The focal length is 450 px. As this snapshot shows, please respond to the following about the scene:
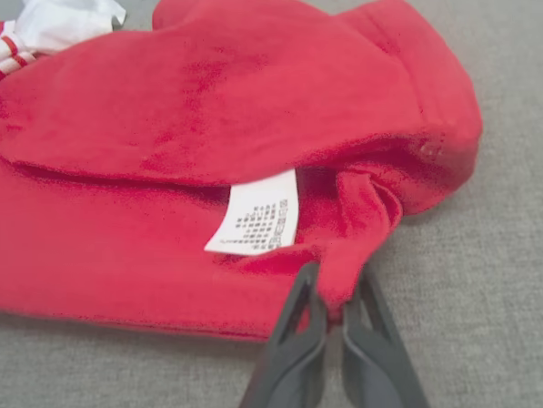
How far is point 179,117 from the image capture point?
165 mm

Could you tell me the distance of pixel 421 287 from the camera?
13.6cm

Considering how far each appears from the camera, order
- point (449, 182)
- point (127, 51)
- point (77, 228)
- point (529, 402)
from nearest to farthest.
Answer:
point (529, 402), point (449, 182), point (77, 228), point (127, 51)

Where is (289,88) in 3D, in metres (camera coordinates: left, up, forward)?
(-0.006, 0.038, 0.154)

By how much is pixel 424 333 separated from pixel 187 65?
122 mm

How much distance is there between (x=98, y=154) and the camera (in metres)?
0.17

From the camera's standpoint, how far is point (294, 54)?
161 mm

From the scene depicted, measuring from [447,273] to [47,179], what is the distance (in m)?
0.15

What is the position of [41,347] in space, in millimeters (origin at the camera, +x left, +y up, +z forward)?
(77, -49, 158)

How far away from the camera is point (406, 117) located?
13.1 centimetres

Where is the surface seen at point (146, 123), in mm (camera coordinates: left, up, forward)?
(44, 28, 168)

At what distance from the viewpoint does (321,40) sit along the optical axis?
0.532 feet

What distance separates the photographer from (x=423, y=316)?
129 mm

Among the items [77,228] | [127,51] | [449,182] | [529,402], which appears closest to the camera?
[529,402]

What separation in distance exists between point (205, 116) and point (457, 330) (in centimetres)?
10.9

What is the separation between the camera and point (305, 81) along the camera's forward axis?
0.15 meters

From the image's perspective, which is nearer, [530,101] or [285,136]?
[285,136]

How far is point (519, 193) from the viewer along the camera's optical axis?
0.15 meters

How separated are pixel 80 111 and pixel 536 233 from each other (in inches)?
6.63

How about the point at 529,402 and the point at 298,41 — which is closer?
the point at 529,402

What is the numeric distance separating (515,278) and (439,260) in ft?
0.08

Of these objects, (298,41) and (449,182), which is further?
(298,41)
